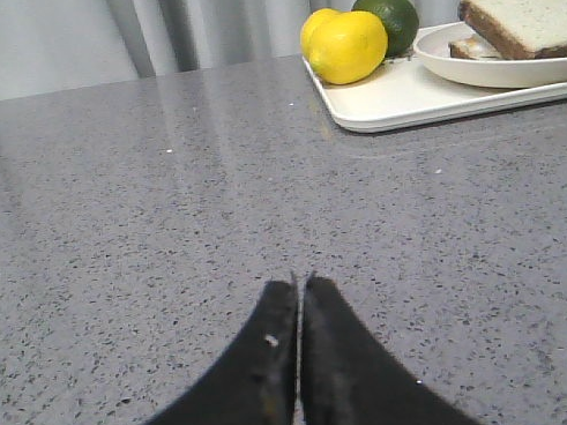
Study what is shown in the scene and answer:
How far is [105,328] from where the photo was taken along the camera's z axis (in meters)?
0.26

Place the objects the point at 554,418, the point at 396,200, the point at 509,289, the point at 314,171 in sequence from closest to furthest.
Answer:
the point at 554,418
the point at 509,289
the point at 396,200
the point at 314,171

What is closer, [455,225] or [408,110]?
[455,225]

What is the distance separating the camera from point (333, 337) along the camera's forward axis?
93mm

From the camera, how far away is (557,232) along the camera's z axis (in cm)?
26.0

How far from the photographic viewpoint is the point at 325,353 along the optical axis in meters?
0.09

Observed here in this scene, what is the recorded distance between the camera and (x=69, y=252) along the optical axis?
0.33 m

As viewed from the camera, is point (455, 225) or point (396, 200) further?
point (396, 200)

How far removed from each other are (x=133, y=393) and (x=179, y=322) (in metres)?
0.04

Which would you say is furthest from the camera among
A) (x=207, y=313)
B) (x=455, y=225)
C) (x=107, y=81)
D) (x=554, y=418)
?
(x=107, y=81)

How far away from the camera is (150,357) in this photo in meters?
0.23

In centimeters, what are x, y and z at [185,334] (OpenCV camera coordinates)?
(-4.1, 5.1, 24.3)

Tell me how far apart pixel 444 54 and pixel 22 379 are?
447 mm

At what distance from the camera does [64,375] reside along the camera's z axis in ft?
0.77

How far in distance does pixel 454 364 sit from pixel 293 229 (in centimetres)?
12.3

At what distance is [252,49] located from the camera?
28.49 inches

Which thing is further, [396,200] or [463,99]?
[463,99]

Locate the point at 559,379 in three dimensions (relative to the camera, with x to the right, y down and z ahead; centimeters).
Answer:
(9.2, 5.5, 19.0)

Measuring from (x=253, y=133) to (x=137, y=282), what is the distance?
0.656 ft

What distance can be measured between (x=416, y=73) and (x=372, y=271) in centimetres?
31.7

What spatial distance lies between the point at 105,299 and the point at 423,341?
15.1cm

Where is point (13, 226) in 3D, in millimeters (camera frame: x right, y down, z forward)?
(-172, 9, 368)

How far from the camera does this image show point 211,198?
0.36m
